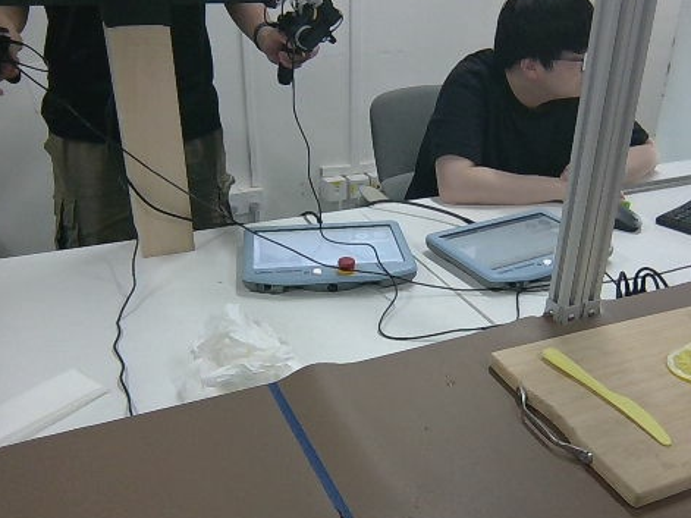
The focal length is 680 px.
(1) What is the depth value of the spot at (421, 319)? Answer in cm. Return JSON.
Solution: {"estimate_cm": 105.9}
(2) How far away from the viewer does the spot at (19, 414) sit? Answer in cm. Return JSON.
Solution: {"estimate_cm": 85.0}
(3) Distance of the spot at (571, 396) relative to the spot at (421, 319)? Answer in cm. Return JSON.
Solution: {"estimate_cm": 39.9}
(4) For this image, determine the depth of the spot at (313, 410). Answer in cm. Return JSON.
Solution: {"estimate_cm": 68.9}
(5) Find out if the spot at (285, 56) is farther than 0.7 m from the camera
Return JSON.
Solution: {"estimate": true}
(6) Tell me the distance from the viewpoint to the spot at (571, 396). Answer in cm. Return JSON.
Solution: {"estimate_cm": 67.8}
